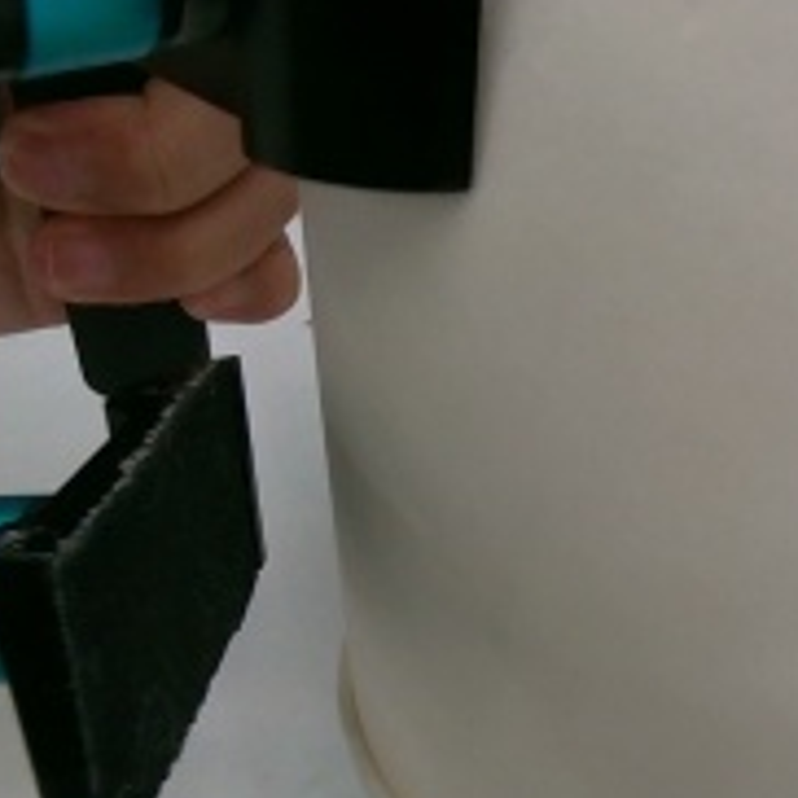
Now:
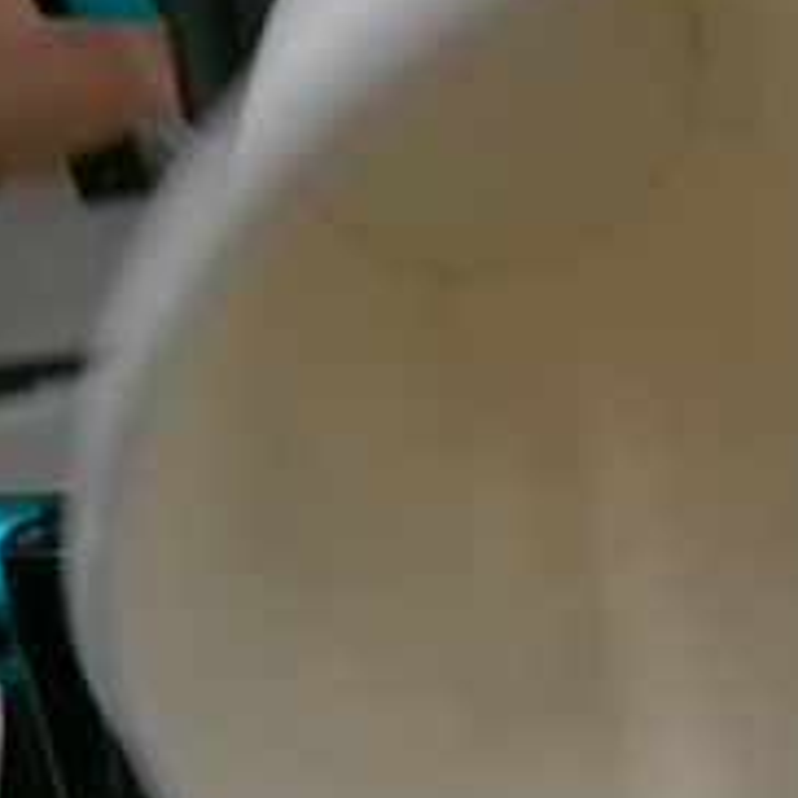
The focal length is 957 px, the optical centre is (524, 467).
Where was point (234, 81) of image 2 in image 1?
moved
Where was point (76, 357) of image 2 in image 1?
out of view
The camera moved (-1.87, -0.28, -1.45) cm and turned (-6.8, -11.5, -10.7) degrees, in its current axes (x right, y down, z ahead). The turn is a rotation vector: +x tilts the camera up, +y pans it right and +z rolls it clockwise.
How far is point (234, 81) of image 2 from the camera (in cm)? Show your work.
Match in image 1: it moved, so can't triangulate
Depth by eye ~ 9.6 cm
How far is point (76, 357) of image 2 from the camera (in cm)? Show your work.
Match in image 1: out of view, so can't triangulate
Depth by eye ~ 139.3 cm
